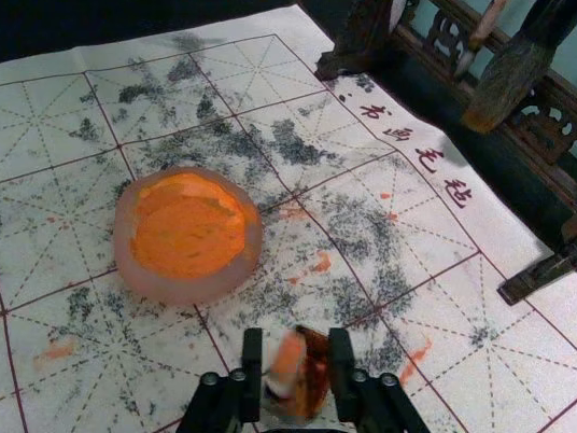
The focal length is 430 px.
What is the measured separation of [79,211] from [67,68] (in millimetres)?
161

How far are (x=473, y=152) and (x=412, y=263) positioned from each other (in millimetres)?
137

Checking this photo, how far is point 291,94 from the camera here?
0.387 metres

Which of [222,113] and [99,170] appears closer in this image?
[99,170]

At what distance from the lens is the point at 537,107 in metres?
0.282

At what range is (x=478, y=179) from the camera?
13.55 inches

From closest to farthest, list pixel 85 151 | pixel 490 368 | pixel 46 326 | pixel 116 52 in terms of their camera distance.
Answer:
pixel 46 326
pixel 490 368
pixel 85 151
pixel 116 52

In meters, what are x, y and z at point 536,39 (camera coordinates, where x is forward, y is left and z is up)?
(0.240, -0.140, 0.100)

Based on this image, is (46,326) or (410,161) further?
(410,161)

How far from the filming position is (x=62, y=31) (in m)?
0.394

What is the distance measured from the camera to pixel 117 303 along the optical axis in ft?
0.817

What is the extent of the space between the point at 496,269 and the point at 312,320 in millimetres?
141

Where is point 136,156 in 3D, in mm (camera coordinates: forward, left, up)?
(317, 115, 45)

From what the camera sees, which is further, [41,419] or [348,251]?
[348,251]

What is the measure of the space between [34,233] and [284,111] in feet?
0.712

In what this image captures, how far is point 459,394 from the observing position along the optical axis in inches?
9.60

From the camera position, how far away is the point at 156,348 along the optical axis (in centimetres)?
23.6

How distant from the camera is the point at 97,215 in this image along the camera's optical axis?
0.925ft

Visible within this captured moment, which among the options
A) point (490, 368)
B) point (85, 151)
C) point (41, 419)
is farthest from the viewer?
point (85, 151)

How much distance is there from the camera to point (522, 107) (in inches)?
11.38

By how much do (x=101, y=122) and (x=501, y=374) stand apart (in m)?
0.331

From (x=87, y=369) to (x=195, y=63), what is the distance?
0.286 meters

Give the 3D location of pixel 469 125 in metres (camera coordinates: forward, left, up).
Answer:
(0.299, -0.127, 0.064)
